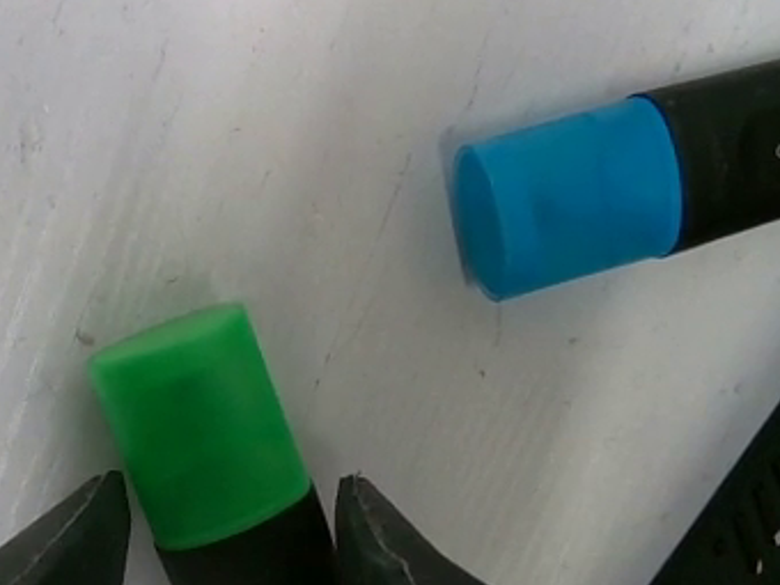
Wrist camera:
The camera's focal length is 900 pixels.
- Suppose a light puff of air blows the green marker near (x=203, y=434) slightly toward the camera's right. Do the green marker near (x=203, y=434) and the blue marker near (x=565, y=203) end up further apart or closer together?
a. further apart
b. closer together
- b. closer together
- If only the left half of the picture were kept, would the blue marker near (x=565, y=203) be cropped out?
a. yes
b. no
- a. yes
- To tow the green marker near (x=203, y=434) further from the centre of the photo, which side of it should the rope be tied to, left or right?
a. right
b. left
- b. left
